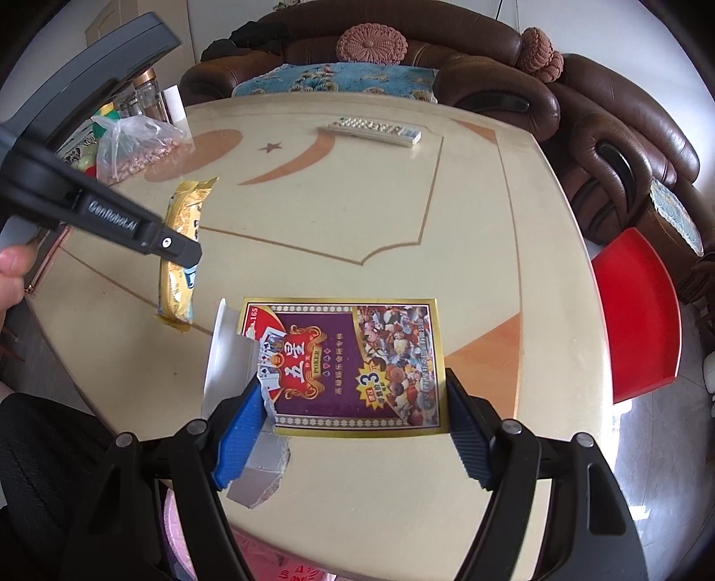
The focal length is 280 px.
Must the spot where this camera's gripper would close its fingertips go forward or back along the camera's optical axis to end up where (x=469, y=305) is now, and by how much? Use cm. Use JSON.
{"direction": "forward", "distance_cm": 7.4}

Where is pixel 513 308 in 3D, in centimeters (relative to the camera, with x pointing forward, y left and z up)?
(20.2, -13.3, -0.5)

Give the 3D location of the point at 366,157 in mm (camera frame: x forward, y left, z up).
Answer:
(332, -16, 194)

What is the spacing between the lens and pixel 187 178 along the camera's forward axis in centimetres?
32.6

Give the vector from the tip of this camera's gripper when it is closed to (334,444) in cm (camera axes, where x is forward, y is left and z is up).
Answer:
(2.0, 1.3, -5.0)

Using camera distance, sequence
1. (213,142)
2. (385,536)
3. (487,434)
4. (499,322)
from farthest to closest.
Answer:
(213,142), (499,322), (385,536), (487,434)

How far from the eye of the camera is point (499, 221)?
0.863ft

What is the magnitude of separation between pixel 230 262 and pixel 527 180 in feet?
1.35

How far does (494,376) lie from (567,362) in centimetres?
7.7

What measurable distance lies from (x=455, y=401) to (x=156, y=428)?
197mm

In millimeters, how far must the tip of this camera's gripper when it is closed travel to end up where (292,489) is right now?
84

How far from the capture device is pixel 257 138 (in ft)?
1.27

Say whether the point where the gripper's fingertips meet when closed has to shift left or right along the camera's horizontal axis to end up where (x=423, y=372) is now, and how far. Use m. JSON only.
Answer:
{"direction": "right", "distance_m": 0.026}

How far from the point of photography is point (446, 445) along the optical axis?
14.7 centimetres

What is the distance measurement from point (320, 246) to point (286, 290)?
0.172 feet

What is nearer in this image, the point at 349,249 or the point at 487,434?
the point at 487,434

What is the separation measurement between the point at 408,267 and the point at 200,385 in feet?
0.61

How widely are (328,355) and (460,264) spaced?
0.544 ft

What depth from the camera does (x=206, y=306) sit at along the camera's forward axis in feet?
0.67

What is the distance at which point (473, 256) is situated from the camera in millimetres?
232

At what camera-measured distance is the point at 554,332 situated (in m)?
0.19

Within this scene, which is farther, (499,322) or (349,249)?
(349,249)

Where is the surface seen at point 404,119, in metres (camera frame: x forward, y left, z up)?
(0.428, -0.095, 0.343)

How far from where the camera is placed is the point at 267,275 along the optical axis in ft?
0.72

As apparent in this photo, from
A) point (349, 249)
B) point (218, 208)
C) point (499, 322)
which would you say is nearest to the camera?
point (499, 322)

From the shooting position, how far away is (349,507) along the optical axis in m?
0.13

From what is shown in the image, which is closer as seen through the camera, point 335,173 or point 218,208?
point 218,208
